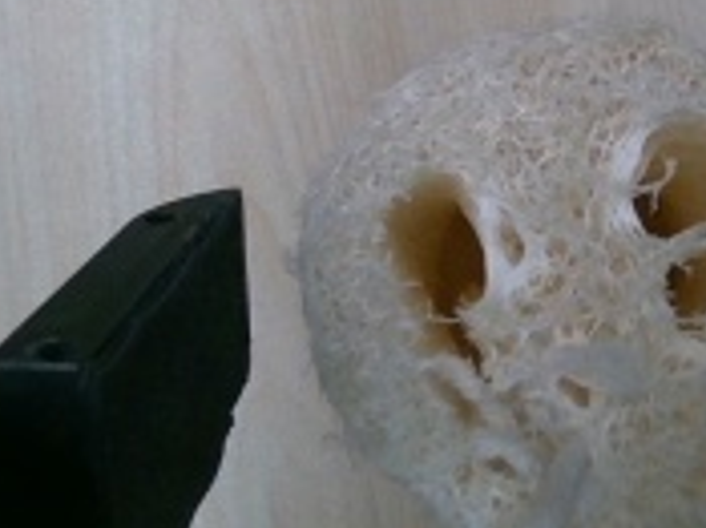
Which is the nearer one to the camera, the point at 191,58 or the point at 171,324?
the point at 171,324

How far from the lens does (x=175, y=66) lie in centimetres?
17.4

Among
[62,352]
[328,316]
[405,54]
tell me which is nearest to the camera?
[62,352]

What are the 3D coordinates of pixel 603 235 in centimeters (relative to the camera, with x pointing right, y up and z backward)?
(2.5, 0.3, -8.7)

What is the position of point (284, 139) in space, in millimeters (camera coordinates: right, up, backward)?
(-13, 24, -172)

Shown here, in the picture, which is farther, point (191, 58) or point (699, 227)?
point (191, 58)

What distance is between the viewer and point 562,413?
8.5 cm

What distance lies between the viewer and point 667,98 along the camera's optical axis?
0.088 metres

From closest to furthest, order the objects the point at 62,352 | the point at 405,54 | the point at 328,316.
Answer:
the point at 62,352 → the point at 328,316 → the point at 405,54

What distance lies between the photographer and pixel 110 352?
0.071 meters

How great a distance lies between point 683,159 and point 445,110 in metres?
0.026

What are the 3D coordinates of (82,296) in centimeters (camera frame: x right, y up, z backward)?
(-2.3, -0.3, -7.9)

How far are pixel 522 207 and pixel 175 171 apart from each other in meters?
0.101

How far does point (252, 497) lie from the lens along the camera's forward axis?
6.86 inches

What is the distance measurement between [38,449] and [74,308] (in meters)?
0.012

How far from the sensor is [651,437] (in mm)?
85

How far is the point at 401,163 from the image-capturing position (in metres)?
0.091

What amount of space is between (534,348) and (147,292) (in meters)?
0.037

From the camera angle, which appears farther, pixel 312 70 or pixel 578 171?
pixel 312 70

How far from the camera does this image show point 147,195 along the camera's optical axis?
17.5 centimetres

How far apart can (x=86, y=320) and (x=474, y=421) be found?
37 millimetres

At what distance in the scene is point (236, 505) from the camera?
0.573 ft
